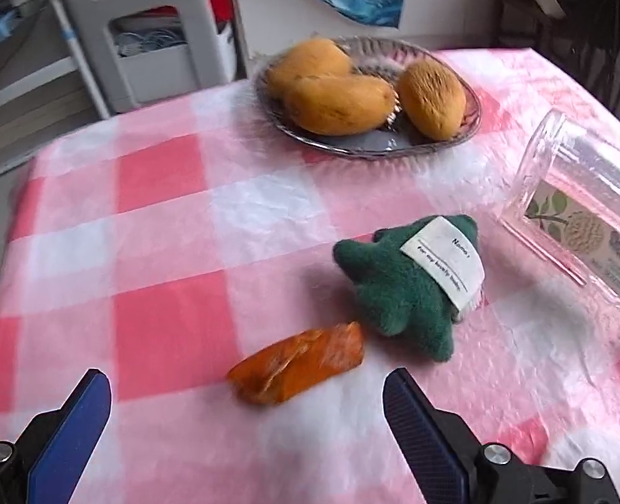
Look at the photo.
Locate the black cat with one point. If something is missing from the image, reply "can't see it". can't see it
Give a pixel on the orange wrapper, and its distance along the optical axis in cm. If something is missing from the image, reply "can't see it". (x=297, y=364), 13 cm
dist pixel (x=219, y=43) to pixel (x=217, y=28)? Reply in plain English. About 4 cm, straight-line.
